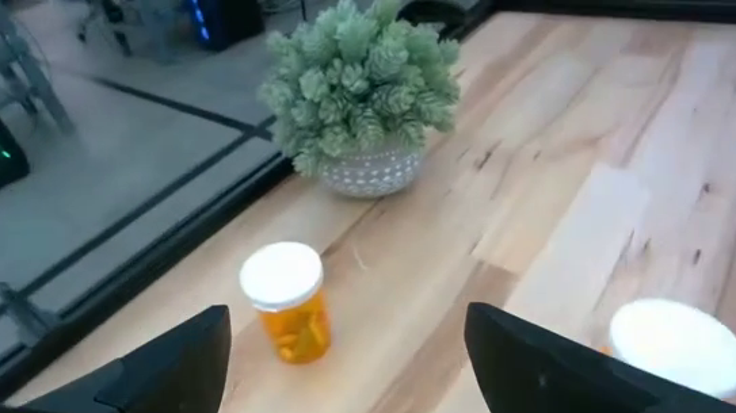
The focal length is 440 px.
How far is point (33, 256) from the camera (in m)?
1.541
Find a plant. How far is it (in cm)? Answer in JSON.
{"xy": [358, 87], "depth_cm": 30.5}
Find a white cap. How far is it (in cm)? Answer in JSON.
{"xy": [283, 271], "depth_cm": 25.1}
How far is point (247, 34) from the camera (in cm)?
272.6
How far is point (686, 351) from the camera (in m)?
0.180
